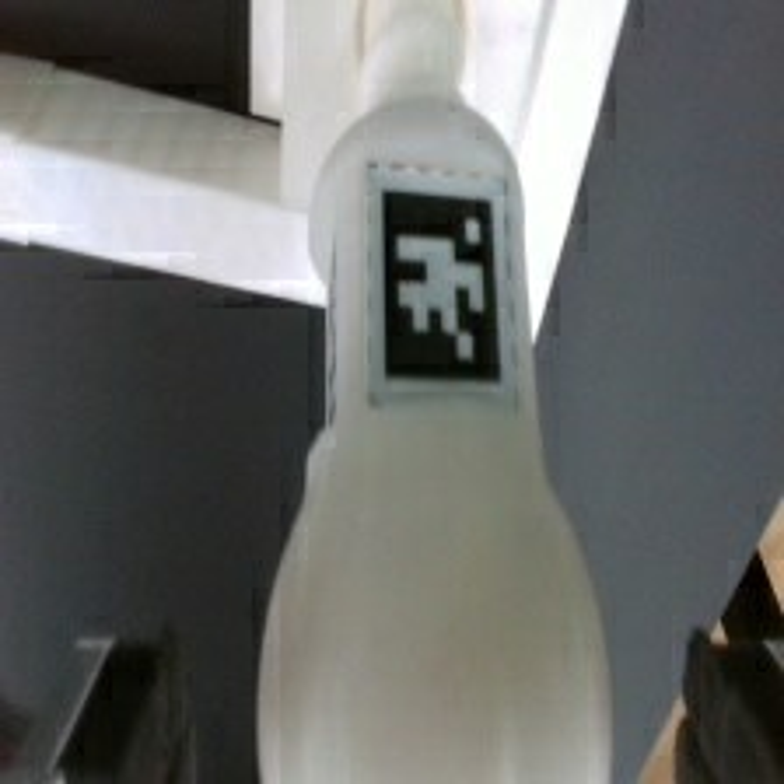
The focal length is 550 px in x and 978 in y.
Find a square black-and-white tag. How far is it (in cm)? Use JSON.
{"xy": [439, 264], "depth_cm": 9.5}
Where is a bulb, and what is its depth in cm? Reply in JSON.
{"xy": [435, 617], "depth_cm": 7.4}
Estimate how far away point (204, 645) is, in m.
0.304
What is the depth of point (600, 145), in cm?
20.6
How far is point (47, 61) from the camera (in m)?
0.183
